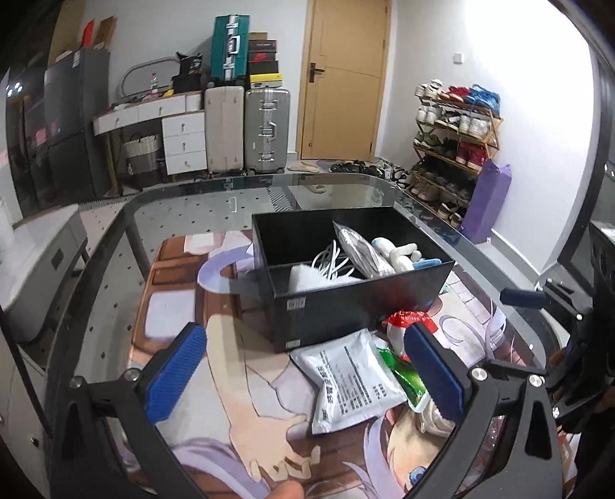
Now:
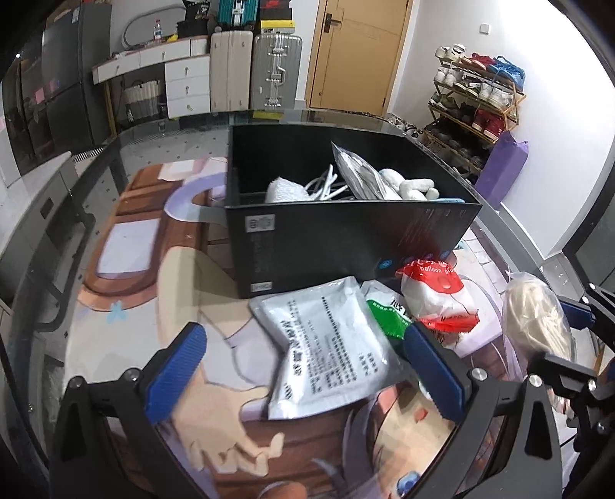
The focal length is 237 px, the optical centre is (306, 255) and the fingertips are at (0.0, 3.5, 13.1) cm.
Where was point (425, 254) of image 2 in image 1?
[413, 306]
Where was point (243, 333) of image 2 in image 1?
[283, 378]
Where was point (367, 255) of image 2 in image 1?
[369, 313]
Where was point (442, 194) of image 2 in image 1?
[423, 255]
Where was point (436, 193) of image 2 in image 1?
[418, 254]
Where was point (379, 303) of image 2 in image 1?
[379, 347]
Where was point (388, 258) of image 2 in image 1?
[384, 313]
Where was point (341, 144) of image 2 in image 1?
[340, 222]
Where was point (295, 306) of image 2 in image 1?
[324, 355]
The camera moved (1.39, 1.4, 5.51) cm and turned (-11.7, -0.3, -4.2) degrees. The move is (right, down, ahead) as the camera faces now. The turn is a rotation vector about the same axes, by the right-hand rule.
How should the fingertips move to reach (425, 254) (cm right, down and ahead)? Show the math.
Match in image 1: (413, 306)
Lens distortion: small
With the camera's turn undone = (413, 306) rotated by (11.7, 0.3, 4.2) degrees = (410, 264)
Shift in x = 410 - 425 = -15 px
Pixels from centre = 410 - 306 = 104 px
Depth = (focal length · move right - pixels from centre · move ahead) / shift = (237 · 1.39 - 104 · 5.51) / (-15) = (329.43 - 573.04) / (-15) = -243.61 / (-15) = 16.2 cm
Right of the camera ≈ 8.9 cm
Down from the camera ≈ -0.1 cm
From the fingertips = (right, down, depth) - fingertips = (8.9, -0.1, 16.2) - (0.0, 3.5, 13.1) = (8.9, -3.6, 3.1) cm
Would the fingertips close on that exact spot? no
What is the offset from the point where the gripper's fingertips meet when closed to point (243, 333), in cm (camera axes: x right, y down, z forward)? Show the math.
Match in image 1: (283, 378)
Lens distortion: large, but it mostly cancels out here
With the camera's turn undone = (283, 378) rotated by (11.7, 0.3, 4.2) degrees = (279, 320)
Shift in x = 279 - 243 = 36 px
Pixels from centre = 279 - 306 = -27 px
Depth = (focal length · move right - pixels from centre · move ahead) / shift = (237 · 1.39 - (-27) · 5.51) / 36 = (329.43 - (-148.77)) / 36 = 478.2 / 36 = 13.3 cm
Right of the camera ≈ -3.8 cm
Down from the camera ≈ 4.7 cm
From the fingertips = (right, down, depth) - fingertips = (-3.8, 4.7, 13.3) - (0.0, 3.5, 13.1) = (-3.8, 1.2, 0.2) cm
Would the fingertips close on that exact spot? maybe
